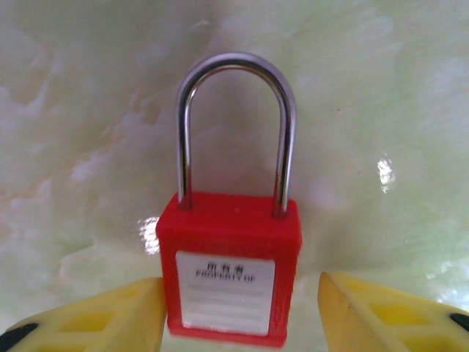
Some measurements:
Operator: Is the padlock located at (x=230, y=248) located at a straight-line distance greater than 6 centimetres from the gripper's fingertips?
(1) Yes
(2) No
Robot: (2)
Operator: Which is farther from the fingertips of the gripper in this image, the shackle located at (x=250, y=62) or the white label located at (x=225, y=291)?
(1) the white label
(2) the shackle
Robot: (2)
